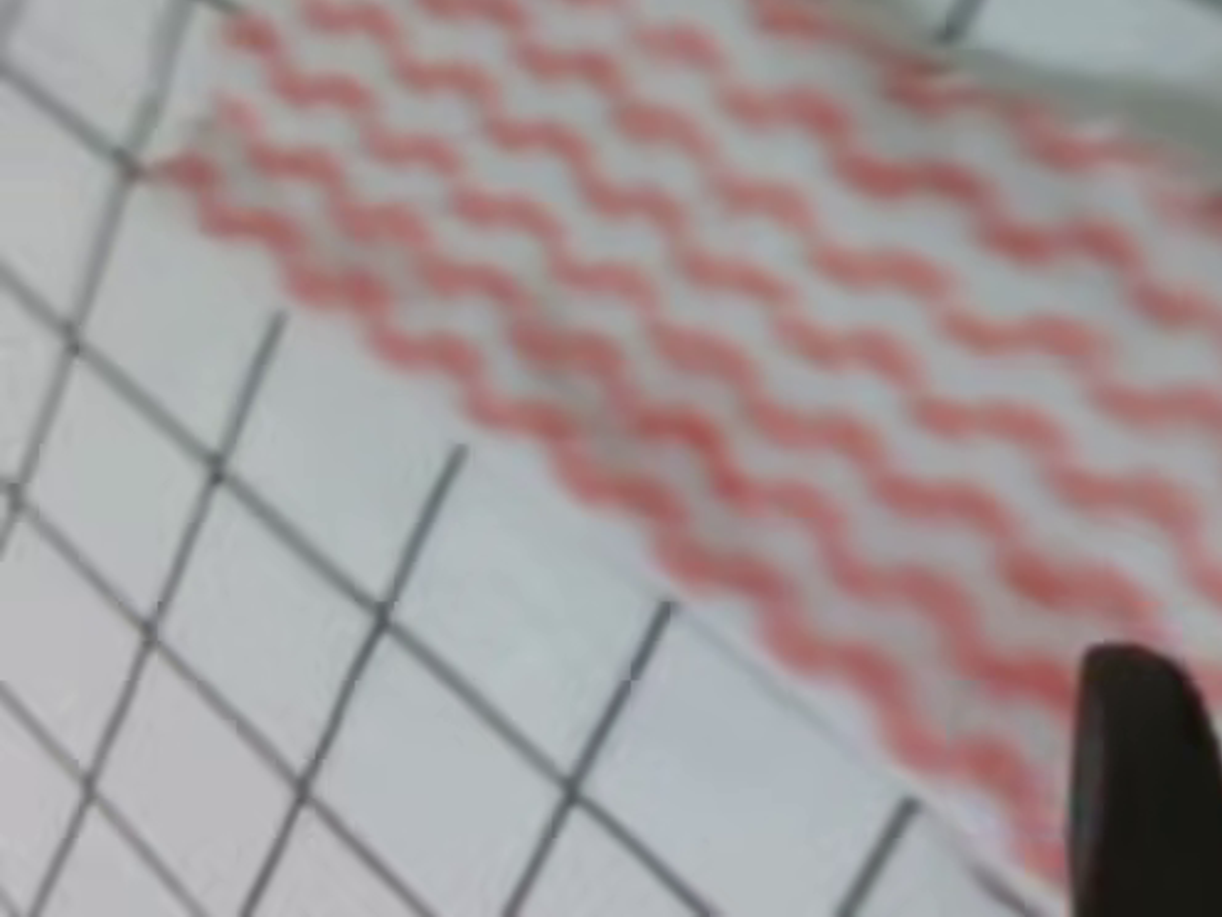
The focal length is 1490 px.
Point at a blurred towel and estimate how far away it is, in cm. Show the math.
Location: (789, 279)
Endpoints: (677, 585), (942, 73)
Apparent span = √((942 - 677)² + (585 - 73)²) = 577 px
Actual span ≈ 8.8 cm
Depth = focal length × actual span / apparent span = 1490 × 8.8 / 577 = 22.7 cm
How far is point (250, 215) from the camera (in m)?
0.276
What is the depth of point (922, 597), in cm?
21.6
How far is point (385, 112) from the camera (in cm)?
26.0
